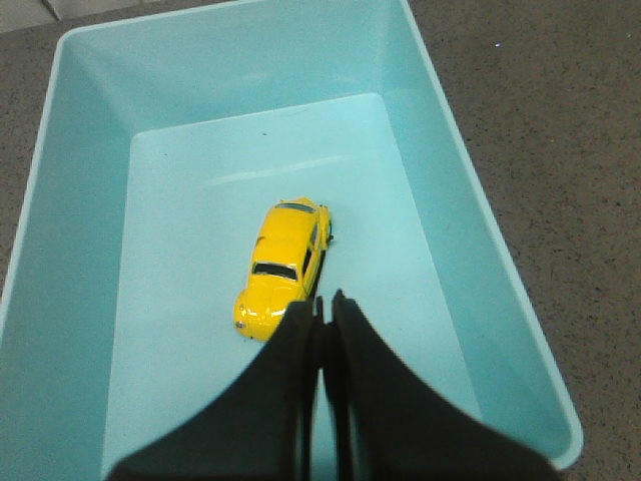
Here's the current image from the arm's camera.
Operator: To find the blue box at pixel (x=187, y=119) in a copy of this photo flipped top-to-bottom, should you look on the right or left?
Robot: Left.
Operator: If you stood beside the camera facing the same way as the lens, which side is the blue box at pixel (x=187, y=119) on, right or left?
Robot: Left.
